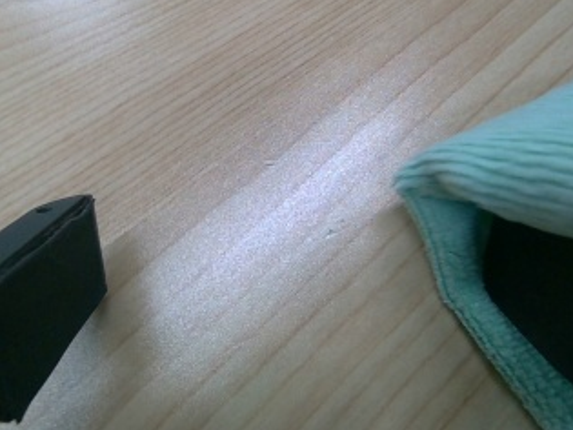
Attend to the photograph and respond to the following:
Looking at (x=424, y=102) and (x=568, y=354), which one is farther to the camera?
(x=424, y=102)

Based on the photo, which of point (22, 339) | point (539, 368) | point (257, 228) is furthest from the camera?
point (257, 228)

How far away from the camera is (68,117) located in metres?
0.113

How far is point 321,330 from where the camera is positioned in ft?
0.312

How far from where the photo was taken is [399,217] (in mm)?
106

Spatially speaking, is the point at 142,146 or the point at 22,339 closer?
the point at 22,339

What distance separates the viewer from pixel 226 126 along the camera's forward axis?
0.375 feet

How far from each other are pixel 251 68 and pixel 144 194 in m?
0.051

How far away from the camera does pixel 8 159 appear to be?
107mm

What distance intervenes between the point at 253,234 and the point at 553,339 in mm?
66

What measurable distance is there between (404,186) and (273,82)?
0.175 feet

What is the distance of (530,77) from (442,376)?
0.095 m

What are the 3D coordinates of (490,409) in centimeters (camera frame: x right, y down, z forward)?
(4.6, 4.4, 9.1)

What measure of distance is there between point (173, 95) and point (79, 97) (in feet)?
0.094

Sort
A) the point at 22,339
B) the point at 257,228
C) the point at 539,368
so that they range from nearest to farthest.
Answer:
the point at 22,339 < the point at 539,368 < the point at 257,228

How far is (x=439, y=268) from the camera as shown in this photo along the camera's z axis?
0.090 meters

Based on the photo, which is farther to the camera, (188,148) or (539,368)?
(188,148)

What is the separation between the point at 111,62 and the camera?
0.121 metres

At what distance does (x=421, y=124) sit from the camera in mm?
118

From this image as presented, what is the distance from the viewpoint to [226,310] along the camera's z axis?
0.313 feet

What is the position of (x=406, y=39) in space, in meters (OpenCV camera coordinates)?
(0.039, -0.057, 0.129)

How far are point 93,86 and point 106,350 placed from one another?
78 millimetres

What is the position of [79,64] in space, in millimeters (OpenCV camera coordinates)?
(-65, -47, 120)
